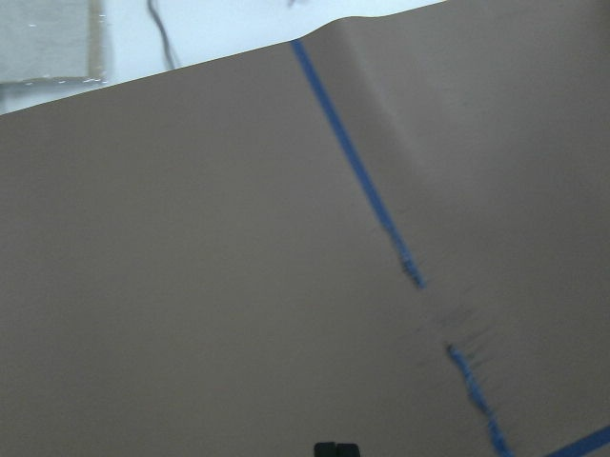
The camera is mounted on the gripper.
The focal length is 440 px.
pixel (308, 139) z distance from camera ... 0.382 m
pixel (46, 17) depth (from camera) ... 0.471 m
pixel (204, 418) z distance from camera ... 0.306 m
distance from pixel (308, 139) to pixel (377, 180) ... 0.069 m
